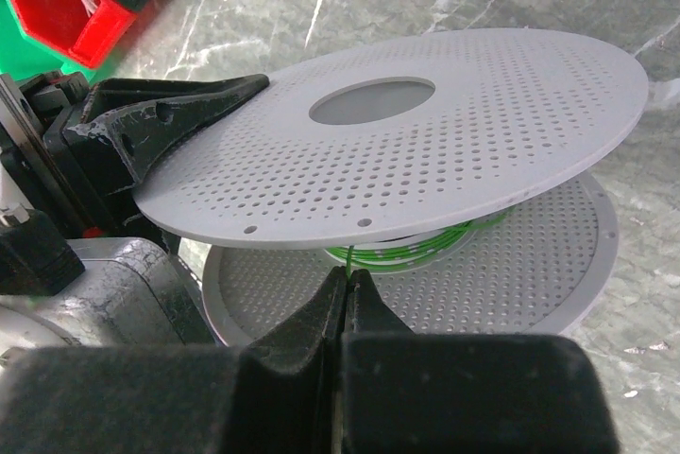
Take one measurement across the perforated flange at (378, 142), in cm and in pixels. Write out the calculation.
True size ≈ 16.5 cm
Edge pixels: (136, 197), (646, 82)
Size in pixels = √((646 − 136)² + (197 − 82)²) = 523 px
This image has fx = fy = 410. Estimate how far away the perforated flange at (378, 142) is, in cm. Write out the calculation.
Distance = focal length × true size ÷ size in pixels = 410 × 16.5 ÷ 523 = 12.9 cm
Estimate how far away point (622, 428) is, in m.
0.273
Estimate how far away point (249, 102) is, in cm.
19.8
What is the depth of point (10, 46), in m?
0.507
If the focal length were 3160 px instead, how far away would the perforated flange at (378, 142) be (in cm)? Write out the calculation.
Distance = focal length × true size ÷ size in pixels = 3160 × 16.5 ÷ 523 = 99.7 cm
